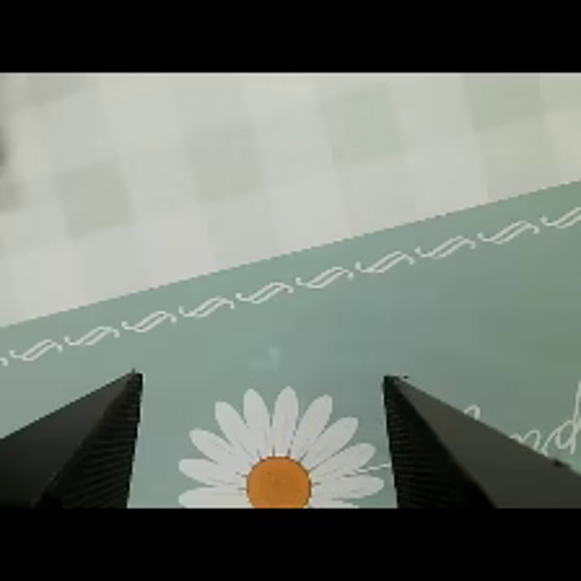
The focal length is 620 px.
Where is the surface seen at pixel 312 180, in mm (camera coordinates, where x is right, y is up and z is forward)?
(23, 67, 349)

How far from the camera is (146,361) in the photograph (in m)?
0.36

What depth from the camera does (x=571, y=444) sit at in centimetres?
35.1

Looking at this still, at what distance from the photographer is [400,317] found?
0.35 m

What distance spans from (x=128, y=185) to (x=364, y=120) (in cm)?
13.8

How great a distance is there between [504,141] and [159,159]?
0.19 meters

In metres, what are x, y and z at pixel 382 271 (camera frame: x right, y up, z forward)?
(0.063, 0.017, 0.351)

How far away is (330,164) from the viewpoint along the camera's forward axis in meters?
0.35

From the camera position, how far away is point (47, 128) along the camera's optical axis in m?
0.35

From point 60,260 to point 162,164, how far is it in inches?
3.20

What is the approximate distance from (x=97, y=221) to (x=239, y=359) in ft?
0.37

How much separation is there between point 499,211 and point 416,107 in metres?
0.07

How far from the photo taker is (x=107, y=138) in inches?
13.92

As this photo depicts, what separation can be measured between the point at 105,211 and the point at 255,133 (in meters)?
0.10

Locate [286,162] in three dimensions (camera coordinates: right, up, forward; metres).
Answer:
(0.009, 0.078, 0.349)

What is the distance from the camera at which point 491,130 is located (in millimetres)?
340

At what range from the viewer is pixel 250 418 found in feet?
1.19

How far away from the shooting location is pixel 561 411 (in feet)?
1.15
